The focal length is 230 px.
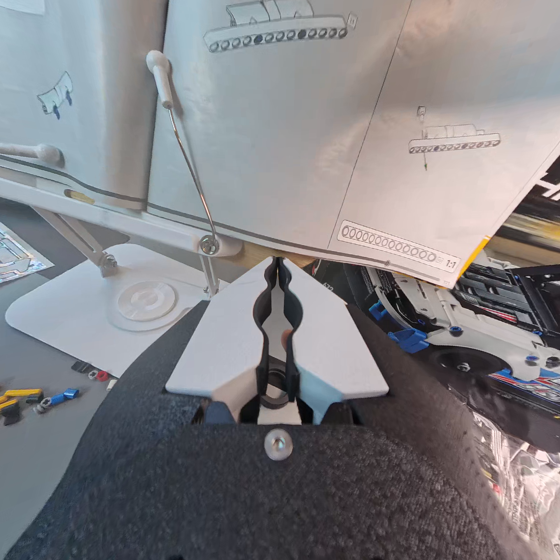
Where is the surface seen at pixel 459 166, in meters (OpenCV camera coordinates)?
(0.124, -0.079, 0.163)

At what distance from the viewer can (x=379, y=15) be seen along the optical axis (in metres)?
0.115

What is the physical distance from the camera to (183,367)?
0.228 feet

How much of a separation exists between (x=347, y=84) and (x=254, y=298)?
0.397 feet

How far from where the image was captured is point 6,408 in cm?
18.7

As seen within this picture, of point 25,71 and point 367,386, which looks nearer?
point 367,386

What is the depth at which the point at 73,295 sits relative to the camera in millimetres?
274

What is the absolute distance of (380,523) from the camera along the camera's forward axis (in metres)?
0.040

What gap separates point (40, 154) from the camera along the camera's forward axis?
13.1 cm

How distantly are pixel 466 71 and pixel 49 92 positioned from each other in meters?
0.236

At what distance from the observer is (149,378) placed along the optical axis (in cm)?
6.7

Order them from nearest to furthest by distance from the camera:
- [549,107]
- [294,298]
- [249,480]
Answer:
[249,480]
[294,298]
[549,107]

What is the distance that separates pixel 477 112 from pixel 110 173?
22.5 cm

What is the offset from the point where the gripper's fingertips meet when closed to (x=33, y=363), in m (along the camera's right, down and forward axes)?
(-0.230, 0.093, 0.067)

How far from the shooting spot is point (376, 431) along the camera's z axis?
52mm

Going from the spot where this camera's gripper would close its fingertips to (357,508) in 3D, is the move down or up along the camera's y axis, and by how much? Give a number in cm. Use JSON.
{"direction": "down", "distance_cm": 5.5}

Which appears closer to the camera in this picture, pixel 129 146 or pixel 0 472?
pixel 129 146

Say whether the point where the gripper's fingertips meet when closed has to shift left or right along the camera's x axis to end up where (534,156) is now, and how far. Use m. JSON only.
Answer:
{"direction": "right", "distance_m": 0.171}

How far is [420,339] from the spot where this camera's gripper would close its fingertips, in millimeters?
224

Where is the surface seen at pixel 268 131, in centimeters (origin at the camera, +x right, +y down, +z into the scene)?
(-0.6, -7.6, 12.0)

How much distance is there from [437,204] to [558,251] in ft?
0.322

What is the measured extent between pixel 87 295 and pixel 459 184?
0.382 m

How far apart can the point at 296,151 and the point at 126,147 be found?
9.1 centimetres

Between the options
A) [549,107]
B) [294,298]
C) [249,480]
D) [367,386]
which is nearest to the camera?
[249,480]

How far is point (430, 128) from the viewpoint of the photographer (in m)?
0.150

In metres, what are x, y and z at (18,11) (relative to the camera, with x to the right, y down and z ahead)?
(-0.130, -0.133, 0.117)

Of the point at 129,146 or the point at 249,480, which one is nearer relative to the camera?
the point at 249,480
